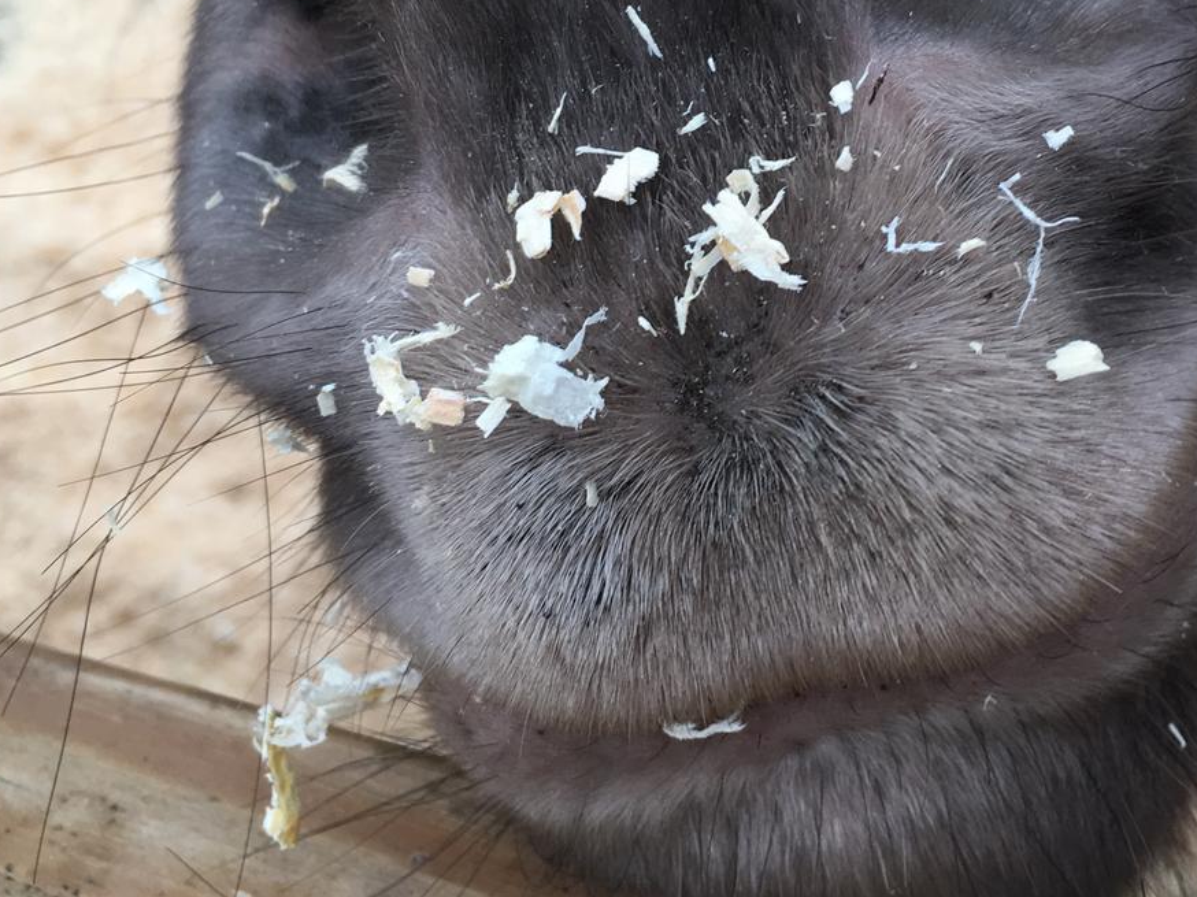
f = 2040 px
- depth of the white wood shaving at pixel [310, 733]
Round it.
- 0.20 metres
